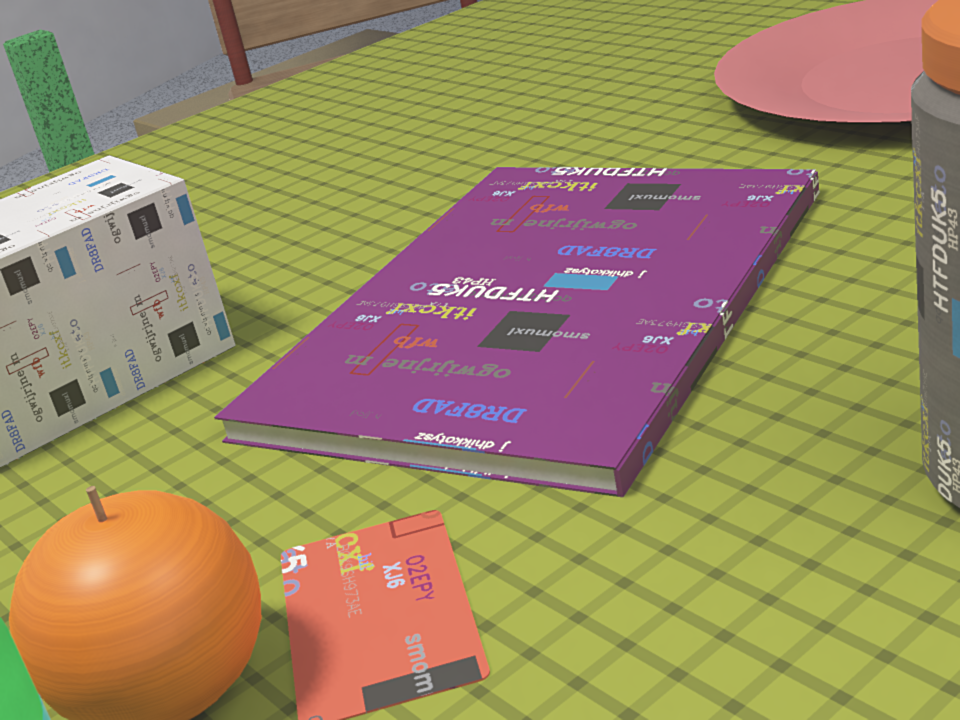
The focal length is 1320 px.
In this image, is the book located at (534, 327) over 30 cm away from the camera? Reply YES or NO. YES
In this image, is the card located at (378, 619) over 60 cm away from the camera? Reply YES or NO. NO
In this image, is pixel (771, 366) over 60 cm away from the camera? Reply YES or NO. NO
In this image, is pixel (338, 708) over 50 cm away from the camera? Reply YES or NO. NO
